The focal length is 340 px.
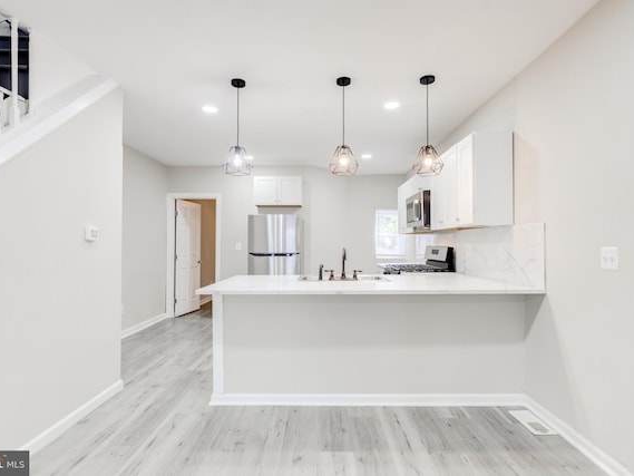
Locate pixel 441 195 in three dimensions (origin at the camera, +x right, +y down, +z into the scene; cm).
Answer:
(124, -42, 346)

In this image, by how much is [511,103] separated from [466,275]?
1587mm

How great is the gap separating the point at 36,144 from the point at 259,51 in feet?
4.84

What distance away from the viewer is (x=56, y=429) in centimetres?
207

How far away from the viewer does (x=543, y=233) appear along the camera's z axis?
7.62 ft

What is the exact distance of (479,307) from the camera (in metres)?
2.58

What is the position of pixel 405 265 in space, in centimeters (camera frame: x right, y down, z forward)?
(113, 36, 447)

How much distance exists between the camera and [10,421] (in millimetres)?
1787

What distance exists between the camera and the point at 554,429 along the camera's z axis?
2.20 meters

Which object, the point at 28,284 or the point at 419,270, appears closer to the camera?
the point at 28,284

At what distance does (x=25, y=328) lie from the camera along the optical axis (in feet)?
6.17

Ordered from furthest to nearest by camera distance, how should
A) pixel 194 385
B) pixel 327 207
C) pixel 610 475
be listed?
1. pixel 327 207
2. pixel 194 385
3. pixel 610 475

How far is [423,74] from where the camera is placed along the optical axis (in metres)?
2.64

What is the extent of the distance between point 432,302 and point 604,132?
1.42 m

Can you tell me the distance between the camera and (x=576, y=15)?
1.98m

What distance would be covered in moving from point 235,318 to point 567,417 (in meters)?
2.22

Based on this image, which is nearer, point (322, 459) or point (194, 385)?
point (322, 459)

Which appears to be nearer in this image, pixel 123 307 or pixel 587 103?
pixel 587 103

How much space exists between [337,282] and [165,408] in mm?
1540

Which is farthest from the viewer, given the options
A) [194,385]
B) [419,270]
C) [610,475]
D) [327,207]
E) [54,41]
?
[327,207]

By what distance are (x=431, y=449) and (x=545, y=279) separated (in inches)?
52.0

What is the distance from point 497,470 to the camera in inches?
71.7

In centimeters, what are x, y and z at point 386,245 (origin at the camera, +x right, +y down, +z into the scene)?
(124, 14, 622)
